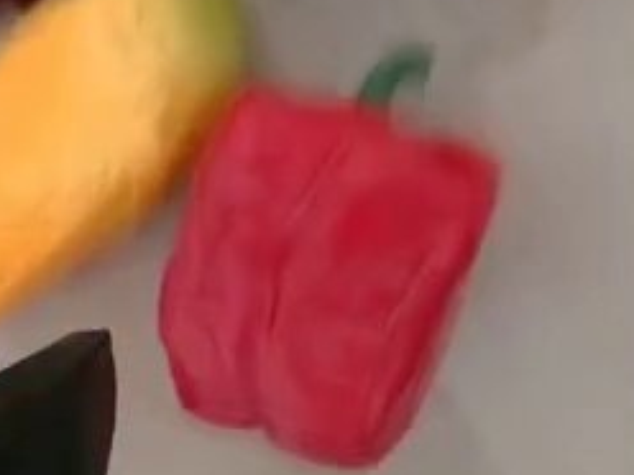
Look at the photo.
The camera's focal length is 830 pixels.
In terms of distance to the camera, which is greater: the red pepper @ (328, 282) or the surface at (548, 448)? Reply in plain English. The more distant is the surface at (548, 448).
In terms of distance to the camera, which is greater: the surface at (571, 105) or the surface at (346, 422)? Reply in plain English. The more distant is the surface at (571, 105).
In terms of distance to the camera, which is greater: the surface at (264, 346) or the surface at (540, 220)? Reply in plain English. The more distant is the surface at (540, 220).
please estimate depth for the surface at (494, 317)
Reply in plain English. The camera is 23 cm from the surface at (494, 317).
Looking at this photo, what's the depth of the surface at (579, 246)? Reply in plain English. The surface at (579, 246) sits about 22 cm away.
